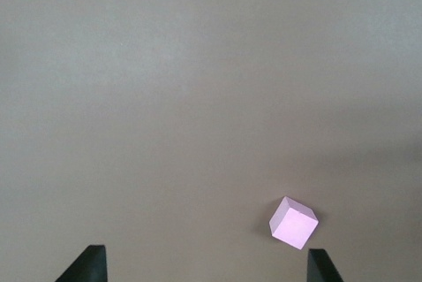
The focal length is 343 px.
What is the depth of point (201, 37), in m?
0.62
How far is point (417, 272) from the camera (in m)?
0.69
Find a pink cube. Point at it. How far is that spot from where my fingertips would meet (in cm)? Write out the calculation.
Where the fingertips would meet: at (207, 267), depth: about 16.4 cm
Pink cube: at (294, 223), depth: about 60.6 cm
Forward = object depth - fingertip depth = 60.6 - 16.4 = 44.2 cm
Right of the fingertips: about 12.7 cm
Down from the fingertips: about 9.0 cm
Total distance = sqrt(forward^2 + right^2 + down^2) = sqrt(44.2^2 + 12.7^2 + 9.0^2) = 46.9 cm
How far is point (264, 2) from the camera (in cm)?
60.4
